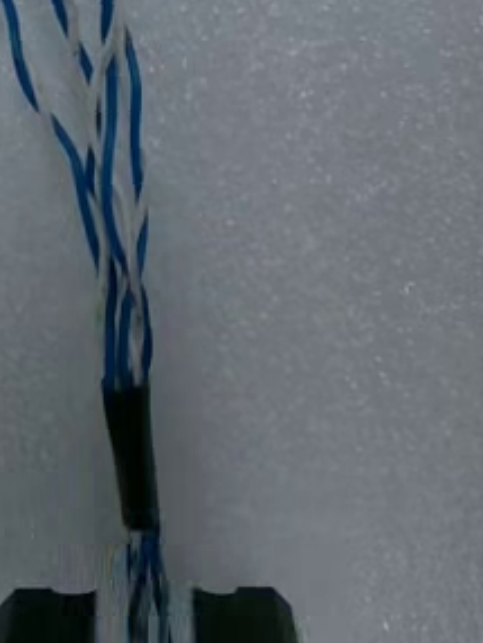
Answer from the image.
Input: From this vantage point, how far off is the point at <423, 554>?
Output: Roughly 0.122m
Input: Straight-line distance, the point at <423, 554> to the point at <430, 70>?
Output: Roughly 0.062m
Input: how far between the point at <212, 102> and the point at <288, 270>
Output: Roughly 0.022m
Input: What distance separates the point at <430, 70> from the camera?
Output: Roughly 0.101m
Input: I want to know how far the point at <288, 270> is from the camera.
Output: Roughly 0.106m
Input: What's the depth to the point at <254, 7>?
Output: Roughly 0.096m
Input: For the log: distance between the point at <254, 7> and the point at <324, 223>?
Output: Roughly 0.026m
